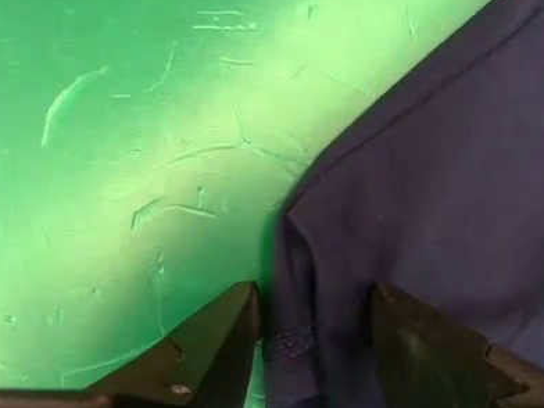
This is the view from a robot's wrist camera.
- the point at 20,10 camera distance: 9.6 cm.
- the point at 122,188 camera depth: 9.8 cm.
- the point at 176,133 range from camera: 10.0 cm.
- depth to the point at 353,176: 10.6 cm.
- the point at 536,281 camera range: 11.3 cm.
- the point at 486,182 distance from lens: 11.1 cm.
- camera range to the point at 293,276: 10.4 cm.
